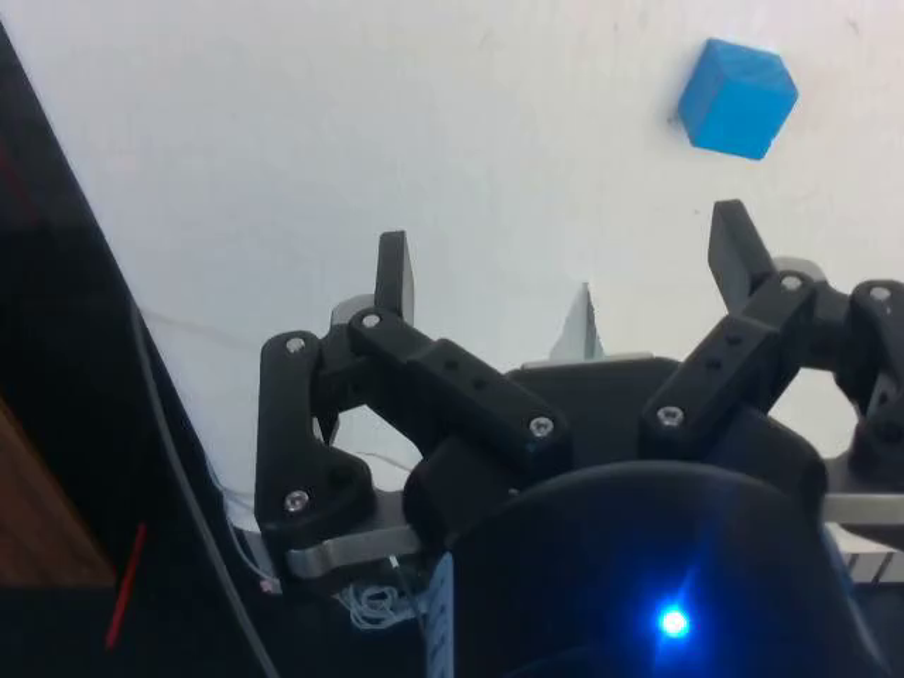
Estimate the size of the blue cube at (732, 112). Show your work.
Actual size ≈ 7.1 cm
Endpoints: (716, 152), (759, 48)
Size in the image = √((759 − 716)² + (152 − 48)²) = 113 px
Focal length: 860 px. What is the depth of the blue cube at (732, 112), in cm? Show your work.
Distance from the camera = focal length × actual size / size in the image = 860 × 7.1 / 113 = 54.0 cm
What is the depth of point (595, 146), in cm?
60.1
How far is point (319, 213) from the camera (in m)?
0.648
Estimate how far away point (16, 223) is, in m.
1.543
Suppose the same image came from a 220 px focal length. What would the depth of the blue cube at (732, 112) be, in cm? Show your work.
Distance from the camera = focal length × actual size / size in the image = 220 × 7.1 / 113 = 13.8 cm
